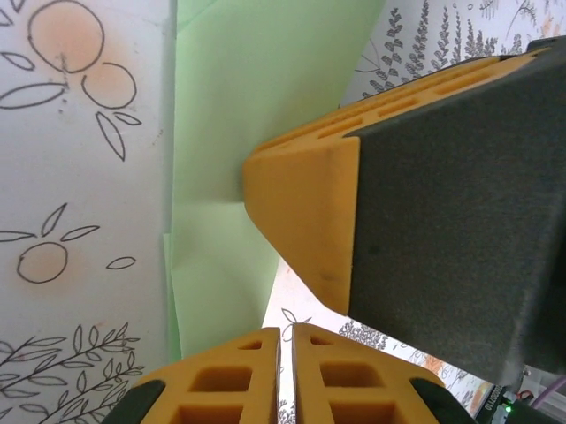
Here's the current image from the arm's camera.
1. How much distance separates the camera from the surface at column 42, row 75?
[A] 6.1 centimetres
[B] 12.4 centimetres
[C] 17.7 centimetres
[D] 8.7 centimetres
A
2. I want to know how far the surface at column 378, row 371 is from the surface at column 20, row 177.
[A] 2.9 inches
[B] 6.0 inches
A
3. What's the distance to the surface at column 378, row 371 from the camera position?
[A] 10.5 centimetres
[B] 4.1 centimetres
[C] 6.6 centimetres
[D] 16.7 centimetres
C
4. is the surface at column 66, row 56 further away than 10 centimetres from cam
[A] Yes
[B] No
B
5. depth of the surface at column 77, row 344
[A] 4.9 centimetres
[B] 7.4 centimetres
B
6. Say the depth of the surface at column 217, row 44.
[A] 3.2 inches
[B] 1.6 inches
A
